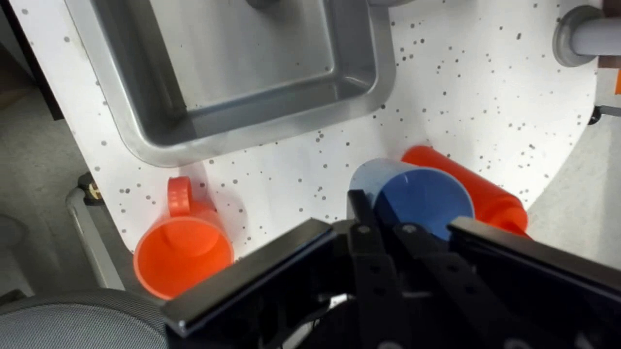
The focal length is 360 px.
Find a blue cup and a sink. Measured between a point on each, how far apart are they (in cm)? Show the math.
Blue cup: at (427, 198), depth ≈ 19.1 cm
Sink: at (257, 54), depth ≈ 28.7 cm
Offset across the image ≈ 15.2 cm
Depth offset = 28.7 − 19.1 = 9.6 cm
Distance = √(offset across the image² + depth offset²) = √(15.2² + 9.6²) = 18.0 cm
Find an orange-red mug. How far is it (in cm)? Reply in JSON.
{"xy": [184, 252], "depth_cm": 24.8}
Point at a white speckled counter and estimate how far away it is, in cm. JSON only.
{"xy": [465, 102], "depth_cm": 26.2}
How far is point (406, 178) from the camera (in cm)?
18.9
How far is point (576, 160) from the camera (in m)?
0.964
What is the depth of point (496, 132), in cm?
27.6
